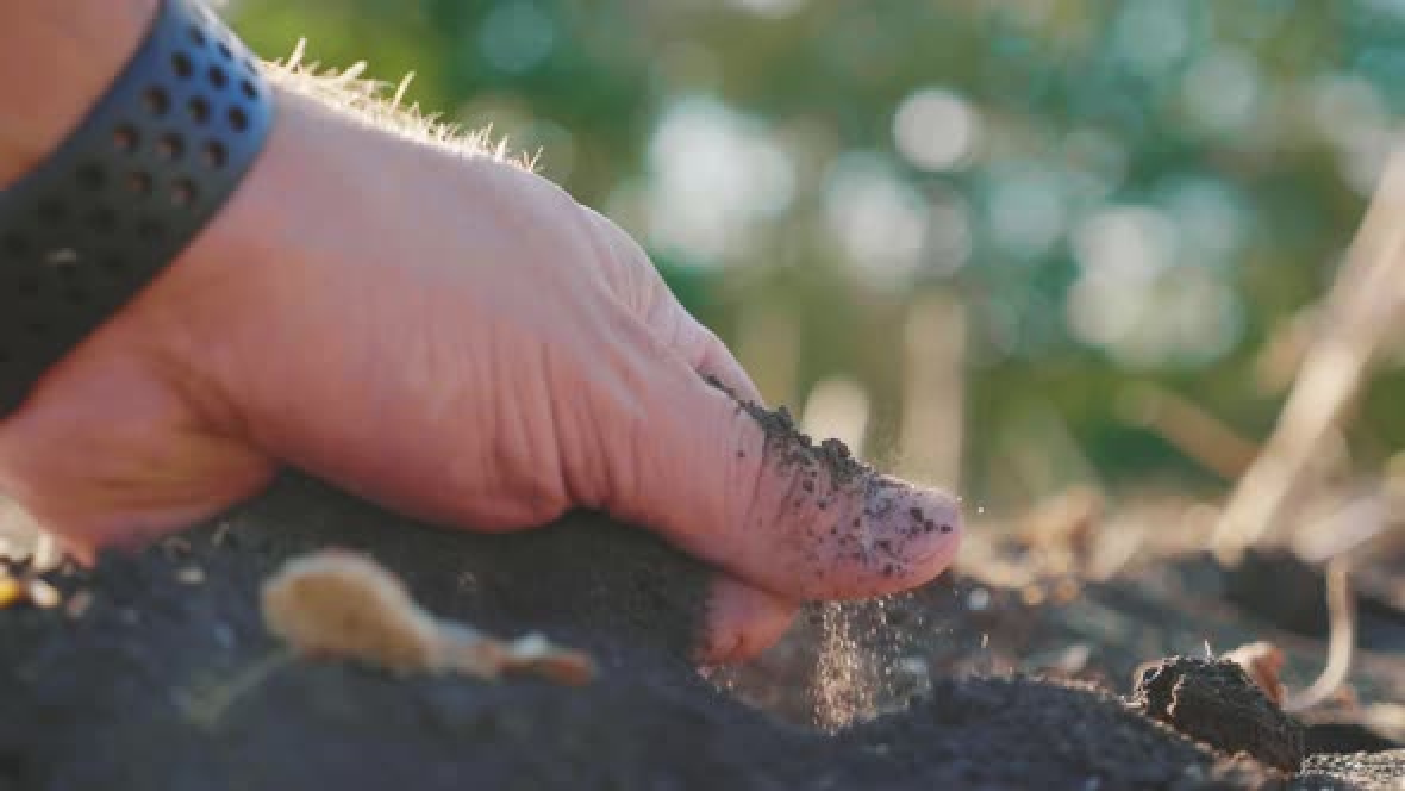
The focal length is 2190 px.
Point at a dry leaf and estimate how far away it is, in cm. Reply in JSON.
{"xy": [396, 625], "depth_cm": 32.4}
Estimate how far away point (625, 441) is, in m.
0.45
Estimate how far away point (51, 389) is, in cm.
42.3
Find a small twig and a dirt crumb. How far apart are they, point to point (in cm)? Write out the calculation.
Small twig: pixel (1334, 639), depth ≈ 60.6 cm
Dirt crumb: pixel (1220, 708), depth ≈ 42.5 cm
Offset across the image ≈ 7.5 cm
Depth offset = 60.6 − 42.5 = 18.1 cm
Straight-line distance = √(offset across the image² + depth offset²) = √(7.5² + 18.1²) = 19.6 cm
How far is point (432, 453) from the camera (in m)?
0.43
